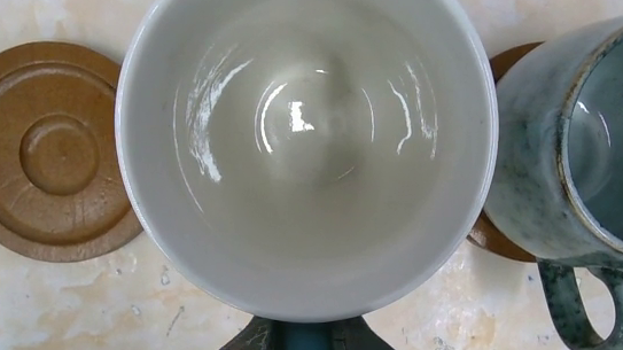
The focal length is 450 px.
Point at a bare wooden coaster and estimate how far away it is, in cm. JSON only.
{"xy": [49, 166], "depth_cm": 22.8}
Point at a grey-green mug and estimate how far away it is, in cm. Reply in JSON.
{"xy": [601, 142], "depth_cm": 21.7}
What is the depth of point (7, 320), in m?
0.243
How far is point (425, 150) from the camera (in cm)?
12.4
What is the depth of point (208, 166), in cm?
12.4
